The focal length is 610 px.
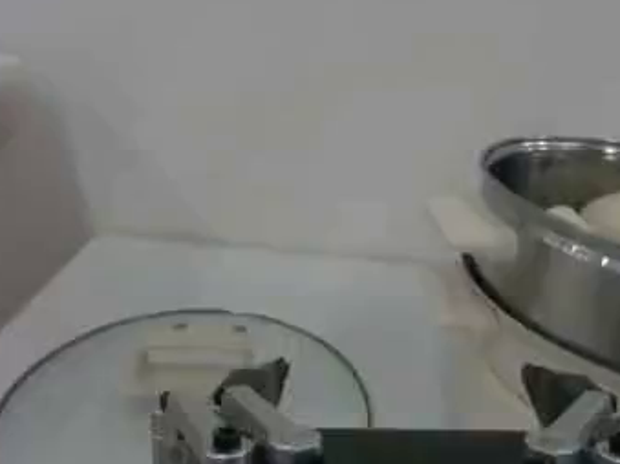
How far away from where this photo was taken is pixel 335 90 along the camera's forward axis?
0.683 metres

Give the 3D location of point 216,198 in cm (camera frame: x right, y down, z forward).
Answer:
(-11.2, -4.2, 75.9)

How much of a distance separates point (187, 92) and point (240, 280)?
223mm

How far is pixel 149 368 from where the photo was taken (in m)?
0.480

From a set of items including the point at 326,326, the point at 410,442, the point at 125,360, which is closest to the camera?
the point at 410,442

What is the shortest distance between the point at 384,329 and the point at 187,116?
1.103 feet

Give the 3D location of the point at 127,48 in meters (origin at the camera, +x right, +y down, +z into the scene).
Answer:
(-0.201, -0.205, 0.693)

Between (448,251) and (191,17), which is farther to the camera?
(448,251)

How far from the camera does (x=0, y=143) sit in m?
0.763

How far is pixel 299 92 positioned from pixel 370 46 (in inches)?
3.77

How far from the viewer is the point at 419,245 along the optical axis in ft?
2.464

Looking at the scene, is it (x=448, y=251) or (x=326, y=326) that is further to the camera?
(x=448, y=251)

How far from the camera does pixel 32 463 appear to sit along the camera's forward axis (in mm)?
441

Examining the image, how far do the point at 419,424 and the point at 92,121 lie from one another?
51.1 centimetres

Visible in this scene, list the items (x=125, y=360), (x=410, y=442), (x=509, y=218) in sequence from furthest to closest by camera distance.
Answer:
(x=125, y=360), (x=509, y=218), (x=410, y=442)

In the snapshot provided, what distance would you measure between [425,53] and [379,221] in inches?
8.26

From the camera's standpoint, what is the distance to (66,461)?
444mm

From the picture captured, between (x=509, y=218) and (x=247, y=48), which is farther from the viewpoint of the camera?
(x=247, y=48)

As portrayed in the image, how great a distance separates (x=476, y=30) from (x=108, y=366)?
0.495 meters

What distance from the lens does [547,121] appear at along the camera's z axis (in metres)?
0.667

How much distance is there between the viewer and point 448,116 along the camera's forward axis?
67.8cm

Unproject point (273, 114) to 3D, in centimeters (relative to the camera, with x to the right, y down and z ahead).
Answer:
(-4.0, -13.6, 70.5)

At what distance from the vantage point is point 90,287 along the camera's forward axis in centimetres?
67.1
